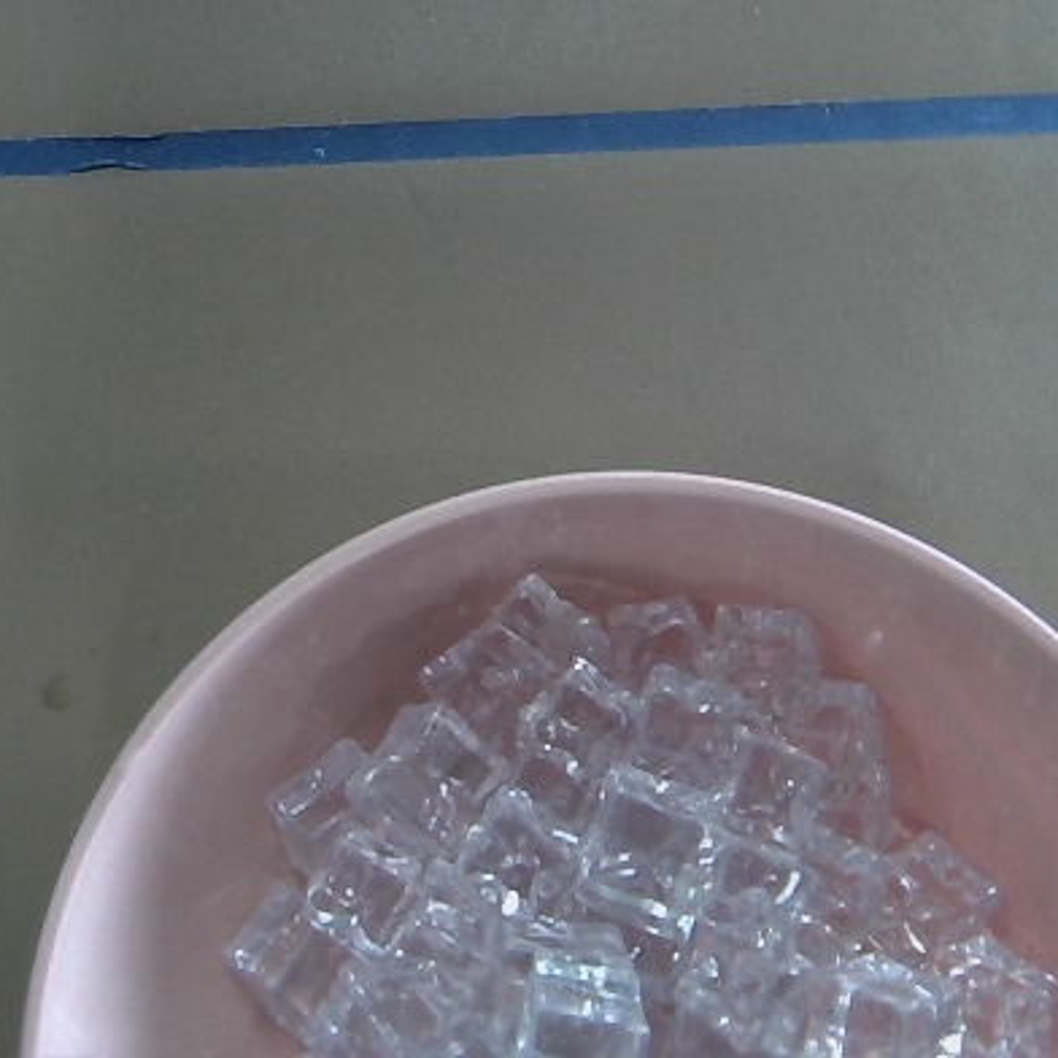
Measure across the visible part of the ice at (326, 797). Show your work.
Actual size ≈ 2.5 cm
Opposite edges: (283, 841), (365, 759)
Size in the image = √((365 − 283)² + (841 − 759)²) = 116 px
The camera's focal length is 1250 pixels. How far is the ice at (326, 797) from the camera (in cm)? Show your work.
Depth = focal length × actual size ÷ size in the image = 1250 × 2.5 ÷ 116 = 26.9 cm
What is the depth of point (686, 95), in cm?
32.1
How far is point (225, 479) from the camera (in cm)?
31.6
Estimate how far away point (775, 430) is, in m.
0.309
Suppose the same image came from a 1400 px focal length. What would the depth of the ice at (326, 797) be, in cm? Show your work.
Depth = focal length × actual size ÷ size in the image = 1400 × 2.5 ÷ 116 = 30.2 cm
